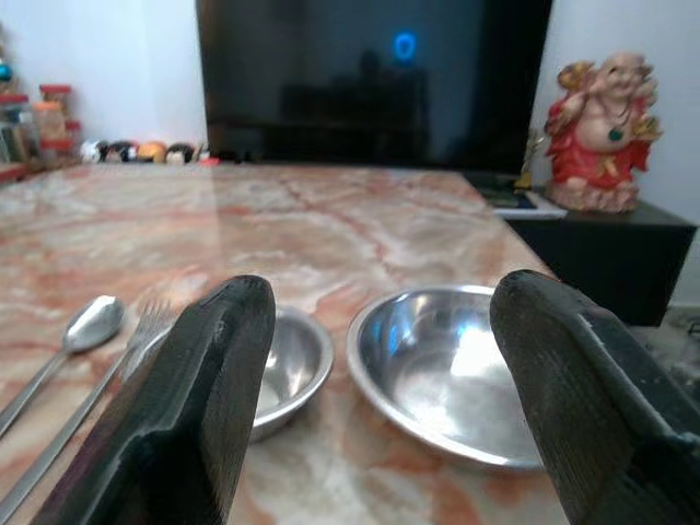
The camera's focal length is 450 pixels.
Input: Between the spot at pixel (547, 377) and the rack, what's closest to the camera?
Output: I can't find the rack in this picture.
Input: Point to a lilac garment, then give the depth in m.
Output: The camera can't see the lilac garment from here.
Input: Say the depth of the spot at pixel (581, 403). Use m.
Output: approximately 0.067 m
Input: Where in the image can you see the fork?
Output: (132, 340)
